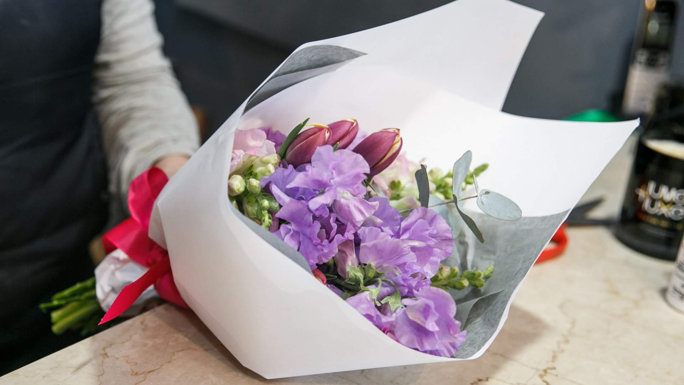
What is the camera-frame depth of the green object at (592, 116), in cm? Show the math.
Edges: (565, 118), (620, 120)
True size across the view: about 9.4 cm
Size in the image = sqrt((620 - 565)^2 + (120 - 118)^2) = 55 px
Focal length: about 510 px
Depth = focal length * true size / size in the image = 510 * 9.4 / 55 = 87.2 cm
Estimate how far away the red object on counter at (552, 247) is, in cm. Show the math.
Edges: (563, 224), (535, 264)
True size across the view: about 6.4 cm
Size in the image = sqrt((563 - 535)^2 + (264 - 224)^2) = 49 px
Depth = focal length * true size / size in the image = 510 * 6.4 / 49 = 66.6 cm
